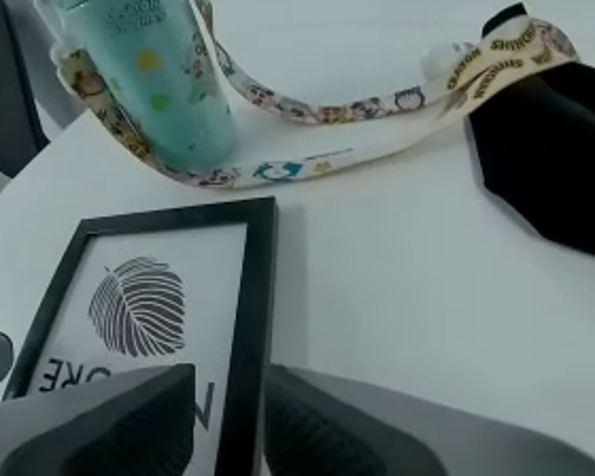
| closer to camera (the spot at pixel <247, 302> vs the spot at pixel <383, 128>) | the spot at pixel <247, 302> |
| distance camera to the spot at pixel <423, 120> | 23.1 cm |
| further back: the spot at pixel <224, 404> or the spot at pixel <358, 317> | the spot at pixel <358, 317> |
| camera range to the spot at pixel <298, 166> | 22.3 cm |
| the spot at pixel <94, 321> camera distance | 16.3 cm |
